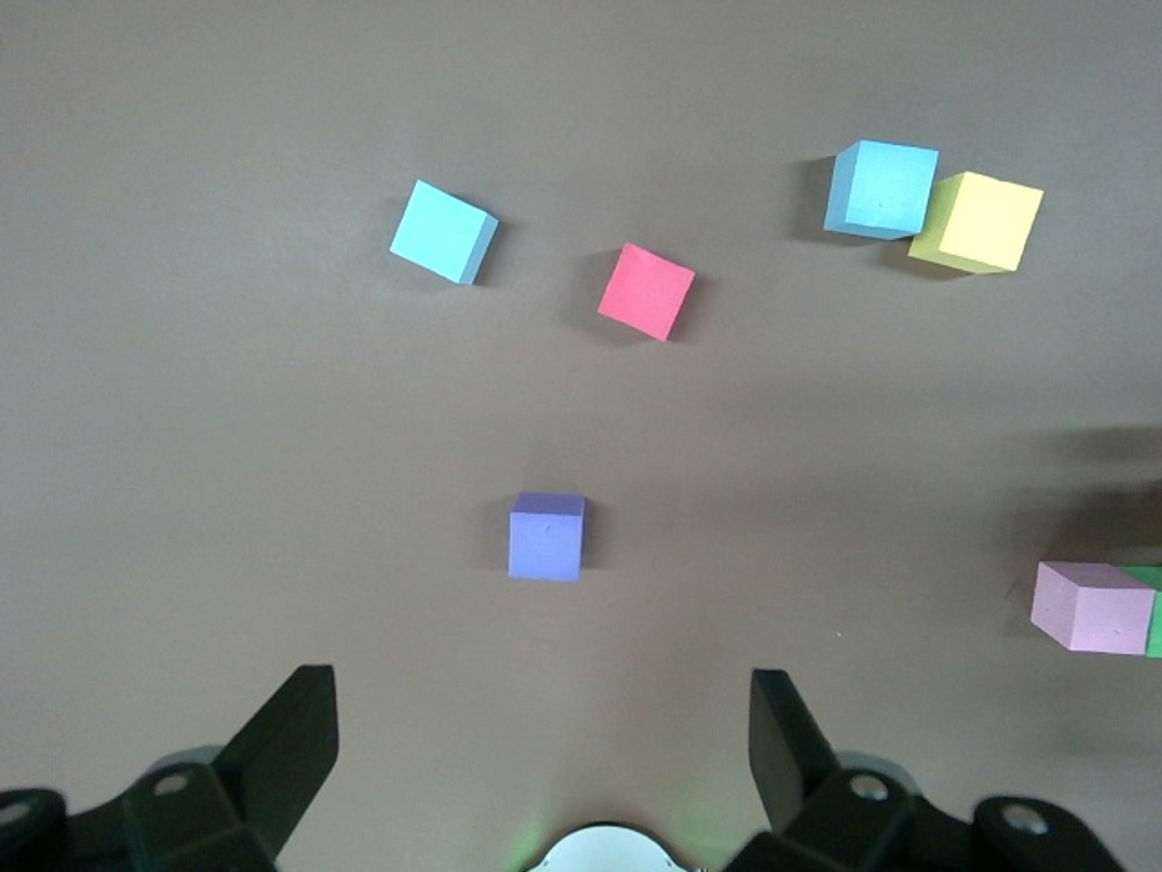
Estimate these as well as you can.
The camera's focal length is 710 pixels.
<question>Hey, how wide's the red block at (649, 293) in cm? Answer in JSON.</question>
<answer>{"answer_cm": 6.0}</answer>
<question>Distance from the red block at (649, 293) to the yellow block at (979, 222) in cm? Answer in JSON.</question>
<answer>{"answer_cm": 25.6}</answer>
